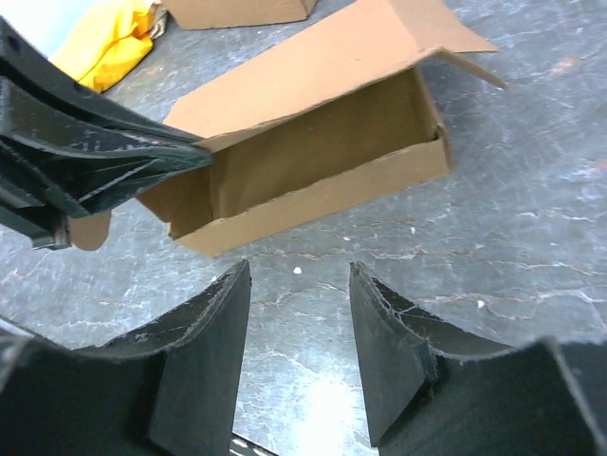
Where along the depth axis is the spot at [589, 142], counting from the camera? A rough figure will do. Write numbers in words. Twenty-eight centimetres
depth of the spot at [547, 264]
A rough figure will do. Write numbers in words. Twenty-six centimetres
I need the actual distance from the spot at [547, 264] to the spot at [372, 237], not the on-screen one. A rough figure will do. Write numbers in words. Thirteen centimetres
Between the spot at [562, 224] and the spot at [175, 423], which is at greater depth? The spot at [562, 224]
